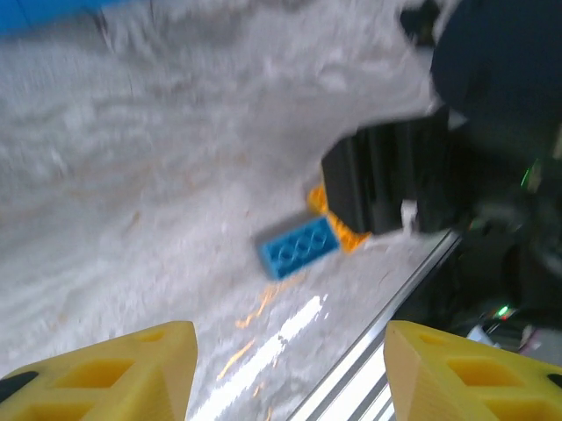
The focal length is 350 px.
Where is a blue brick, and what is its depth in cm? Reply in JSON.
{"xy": [298, 246], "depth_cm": 28.4}
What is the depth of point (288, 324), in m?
0.288
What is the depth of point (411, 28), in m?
0.183
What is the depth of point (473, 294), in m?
0.329
